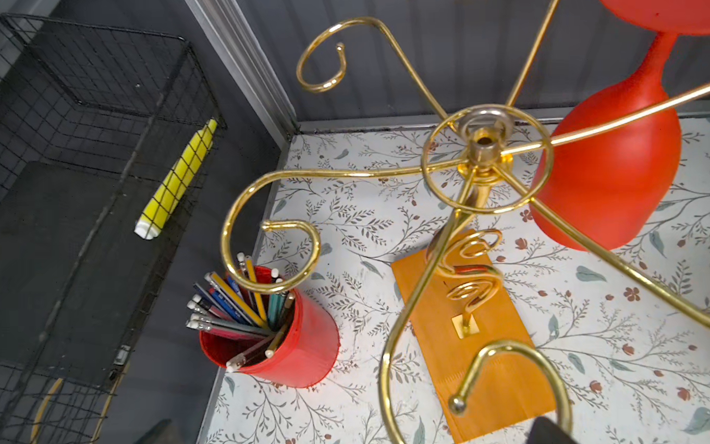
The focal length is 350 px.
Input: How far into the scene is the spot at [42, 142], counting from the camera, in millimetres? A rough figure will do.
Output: 308 mm
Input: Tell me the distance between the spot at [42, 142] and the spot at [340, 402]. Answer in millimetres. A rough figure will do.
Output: 398 mm
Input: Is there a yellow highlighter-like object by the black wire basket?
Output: Yes, a yellow one with a white end is by the basket's side.
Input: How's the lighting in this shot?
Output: Bright enough, fairly even
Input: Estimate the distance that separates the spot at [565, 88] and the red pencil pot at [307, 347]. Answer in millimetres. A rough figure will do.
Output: 504 mm
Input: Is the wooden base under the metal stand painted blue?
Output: No, it's orange-brown.
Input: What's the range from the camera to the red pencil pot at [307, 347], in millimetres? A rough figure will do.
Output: 371 mm
